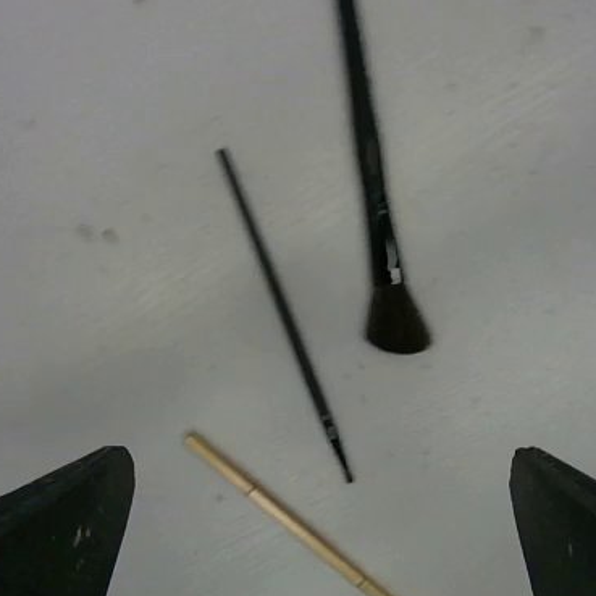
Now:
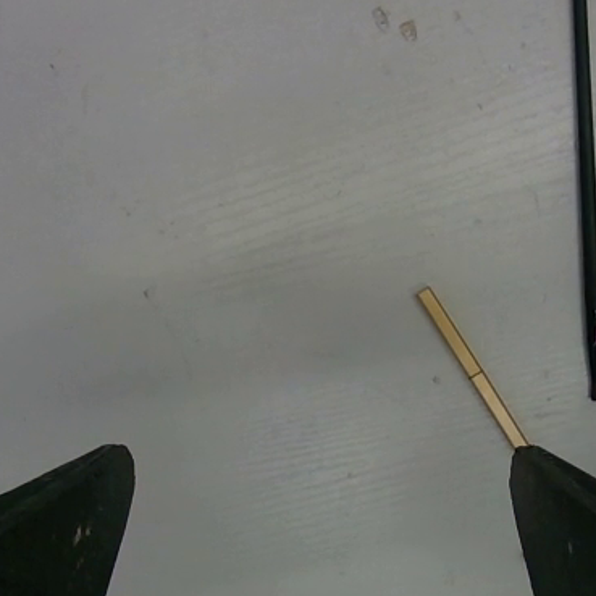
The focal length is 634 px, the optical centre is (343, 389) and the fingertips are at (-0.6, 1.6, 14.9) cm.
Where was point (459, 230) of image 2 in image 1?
[201, 377]
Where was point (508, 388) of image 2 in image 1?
[280, 489]
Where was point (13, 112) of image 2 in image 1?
out of view
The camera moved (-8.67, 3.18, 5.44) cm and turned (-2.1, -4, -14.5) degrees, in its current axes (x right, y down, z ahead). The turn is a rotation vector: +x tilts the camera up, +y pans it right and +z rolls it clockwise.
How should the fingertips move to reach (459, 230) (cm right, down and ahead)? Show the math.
In image 1: (201, 377)
Lens distortion: small
With the camera's turn undone = (201, 377) rotated by (2.1, 4, 14.5) degrees = (256, 325)
Shift in x = 256 - 459 = -203 px
Pixels from centre = 256 - 343 = -87 px
Depth = (focal length * move right - pixels from centre * move ahead) / shift = (634 * (-8.67) - (-87) * 5.44) / (-203) = (-5496.78 - (-473.28)) / (-203) = -5023.5 / (-203) = 24.7 cm
Right of the camera = (x - centre x) * depth / focal length = (459 - 343) * 24.7 / 634 = 4.5 cm
Down from the camera = (y - centre y) * depth / focal length = (230 - 389) * 24.7 / 634 = -6.2 cm
Offset = (right, down, depth) - fingertips = (4.5, -6.2, 24.7) - (-0.6, 1.6, 14.9) = (5.1, -7.8, 9.8) cm
Is that point where the fingertips would close? no
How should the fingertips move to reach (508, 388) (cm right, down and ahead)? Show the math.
In image 1: (280, 489)
Lens distortion: small
With the camera's turn undone = (280, 489) rotated by (2.1, 4, 14.5) degrees = (304, 452)
Shift in x = 304 - 508 = -204 px
Pixels from centre = 304 - 343 = -39 px
Depth = (focal length * move right - pixels from centre * move ahead) / shift = (634 * (-8.67) - (-39) * 5.44) / (-204) = (-5496.78 - (-212.16)) / (-204) = -5284.62 / (-204) = 25.9 cm
Right of the camera = (x - centre x) * depth / focal length = (508 - 343) * 25.9 / 634 = 6.7 cm
Down from the camera = (y - centre y) * depth / focal length = (388 - 389) * 25.9 / 634 = 0.0 cm
Offset = (right, down, depth) - fingertips = (6.7, 0.0, 25.9) - (-0.6, 1.6, 14.9) = (7.3, -1.6, 11.0) cm
Is that point where the fingertips would close? no
